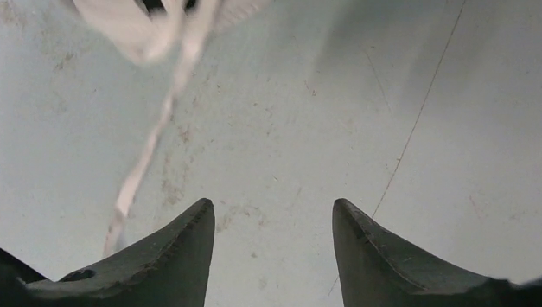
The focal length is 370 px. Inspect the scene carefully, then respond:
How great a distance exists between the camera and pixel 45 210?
262 mm

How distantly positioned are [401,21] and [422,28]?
0.011 metres

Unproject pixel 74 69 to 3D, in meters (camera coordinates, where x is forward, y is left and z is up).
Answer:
(0.245, 0.129, 0.055)

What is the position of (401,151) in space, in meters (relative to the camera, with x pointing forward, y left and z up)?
(0.190, -0.067, 0.001)

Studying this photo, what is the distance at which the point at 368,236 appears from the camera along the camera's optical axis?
0.328 ft

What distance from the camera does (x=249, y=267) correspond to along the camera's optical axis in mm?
220

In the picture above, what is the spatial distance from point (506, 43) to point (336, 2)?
0.274 feet

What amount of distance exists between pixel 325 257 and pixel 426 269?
0.133m

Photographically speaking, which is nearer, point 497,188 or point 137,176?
point 497,188

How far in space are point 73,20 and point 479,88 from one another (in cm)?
24.4

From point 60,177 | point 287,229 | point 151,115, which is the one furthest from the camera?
point 60,177

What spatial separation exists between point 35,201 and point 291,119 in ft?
0.644

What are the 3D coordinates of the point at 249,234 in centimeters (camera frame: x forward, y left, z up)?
(21.8, 1.3, -4.8)

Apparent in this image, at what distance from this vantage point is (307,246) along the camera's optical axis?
0.208 meters

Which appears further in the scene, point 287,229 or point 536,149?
point 287,229

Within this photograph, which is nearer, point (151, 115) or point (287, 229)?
point (287, 229)

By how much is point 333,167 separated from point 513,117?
0.089 meters

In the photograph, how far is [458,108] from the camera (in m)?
0.181

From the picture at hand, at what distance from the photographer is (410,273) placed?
0.245 feet

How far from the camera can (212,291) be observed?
22.8 centimetres

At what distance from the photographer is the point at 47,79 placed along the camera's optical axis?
252 mm

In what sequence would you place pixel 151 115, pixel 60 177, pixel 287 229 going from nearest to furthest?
pixel 287 229 < pixel 151 115 < pixel 60 177

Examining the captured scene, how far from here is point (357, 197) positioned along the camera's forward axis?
198mm
